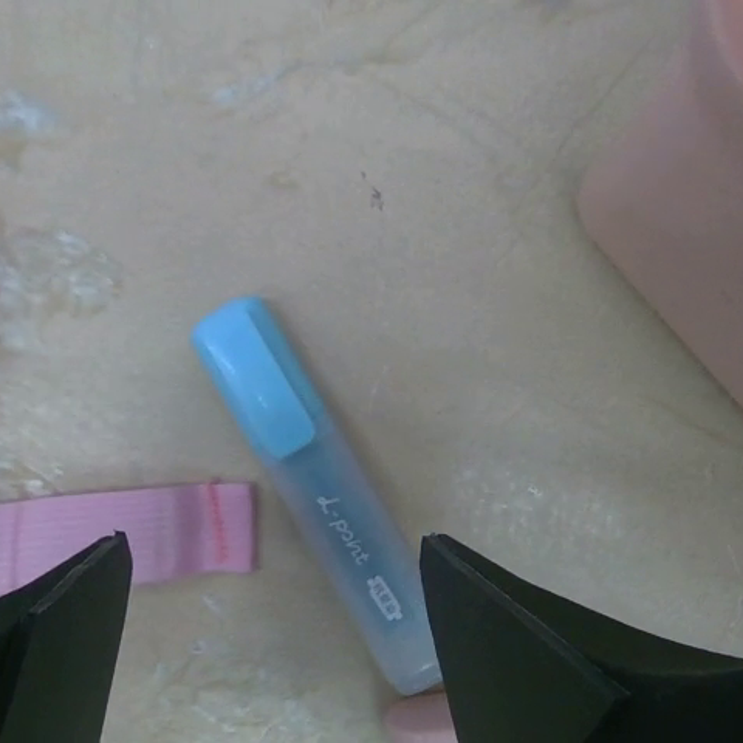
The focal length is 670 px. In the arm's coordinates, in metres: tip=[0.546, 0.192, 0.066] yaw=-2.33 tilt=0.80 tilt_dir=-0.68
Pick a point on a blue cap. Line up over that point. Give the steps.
Blue cap: at (257, 376)
Going straight down, the gripper lands at: (287, 517)
Offset right in the image ≈ -0.007 m
Offset up in the image ≈ 0.038 m
Image right, in the arm's axes = (cos(yaw), sin(yaw)) = (cos(-2.33), sin(-2.33)) = (-0.688, -0.725)
Image up, in the arm's axes = (-sin(yaw), cos(yaw)) = (0.725, -0.688)
Move = offset right · image right + offset up · image up = -0.007 · (-0.688, -0.725) + 0.038 · (0.725, -0.688) = (0.032, -0.021) m
Goal = tip + move = (0.546, 0.192) + (0.032, -0.021) = (0.578, 0.171) m
Distance to move = √(0.032² + (-0.021)²) = 0.038 m
Lined up already (within 0.02 m)? 0.038 ≥ 0.02, so no
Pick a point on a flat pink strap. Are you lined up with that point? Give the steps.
Flat pink strap: at (65, 528)
Going straight down, the gripper lands at: (287, 517)
Offset right in the image ≈ -0.063 m
Offset up in the image ≈ -0.003 m
Image right, in the arm's axes = (cos(yaw), sin(yaw)) = (cos(-2.33), sin(-2.33)) = (-0.688, -0.725)
Image up, in the arm's axes = (-sin(yaw), cos(yaw)) = (0.725, -0.688)
Move = offset right · image right + offset up · image up = -0.063 · (-0.688, -0.725) + (-0.003) · (0.725, -0.688) = (0.041, 0.048) m
Goal = tip + move = (0.546, 0.192) + (0.041, 0.048) = (0.587, 0.240) m
Distance to move = √(0.041² + 0.048²) = 0.063 m
Lined up (within 0.02 m)? 0.063 ≥ 0.02, so no
